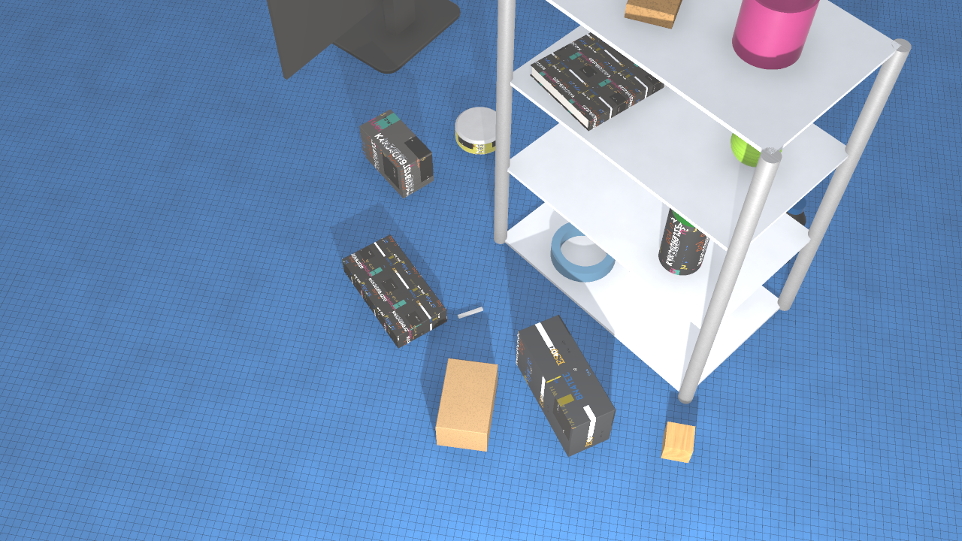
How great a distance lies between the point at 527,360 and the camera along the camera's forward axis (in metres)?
1.50

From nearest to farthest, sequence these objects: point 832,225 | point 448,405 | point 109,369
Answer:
1. point 448,405
2. point 109,369
3. point 832,225

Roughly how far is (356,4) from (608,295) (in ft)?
2.25

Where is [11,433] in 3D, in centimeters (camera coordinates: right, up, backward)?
(-67.5, -23.4, -150.7)

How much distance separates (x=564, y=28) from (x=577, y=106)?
2.223ft

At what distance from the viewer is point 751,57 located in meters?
1.15

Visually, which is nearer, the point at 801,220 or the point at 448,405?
the point at 448,405

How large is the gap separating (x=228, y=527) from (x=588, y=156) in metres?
0.73

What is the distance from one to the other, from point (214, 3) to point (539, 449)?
1097mm

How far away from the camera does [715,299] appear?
1.30 m

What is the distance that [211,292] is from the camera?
1640 mm

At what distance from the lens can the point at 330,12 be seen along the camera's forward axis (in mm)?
1785

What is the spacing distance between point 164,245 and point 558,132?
66.0cm

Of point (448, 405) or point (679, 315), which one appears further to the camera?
point (679, 315)

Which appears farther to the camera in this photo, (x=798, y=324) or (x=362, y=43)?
(x=362, y=43)

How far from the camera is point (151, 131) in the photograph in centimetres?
182.5

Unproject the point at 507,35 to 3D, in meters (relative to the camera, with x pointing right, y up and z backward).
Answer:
(0.033, 0.295, -1.315)

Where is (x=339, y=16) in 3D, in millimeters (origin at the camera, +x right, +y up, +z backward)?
(-245, 440, -1811)

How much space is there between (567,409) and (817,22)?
0.59m

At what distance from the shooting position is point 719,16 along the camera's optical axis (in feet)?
3.93

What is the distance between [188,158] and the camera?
1.79m

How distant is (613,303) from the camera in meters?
1.62

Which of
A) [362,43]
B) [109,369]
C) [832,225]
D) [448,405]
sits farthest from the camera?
[362,43]
